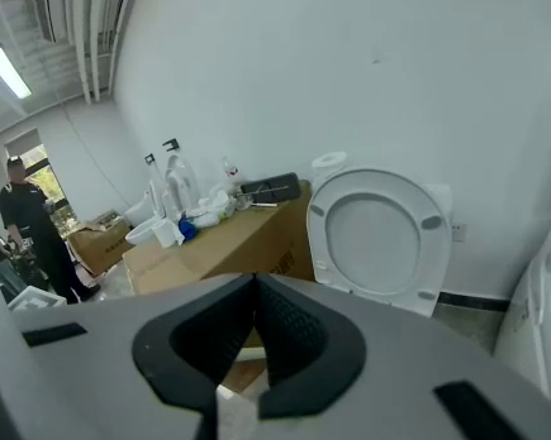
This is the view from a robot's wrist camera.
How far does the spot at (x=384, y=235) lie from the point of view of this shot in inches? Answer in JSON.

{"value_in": 16.9}

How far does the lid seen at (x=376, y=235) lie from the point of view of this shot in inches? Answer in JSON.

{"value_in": 17.5}

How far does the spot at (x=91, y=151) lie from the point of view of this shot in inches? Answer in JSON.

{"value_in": 82.9}

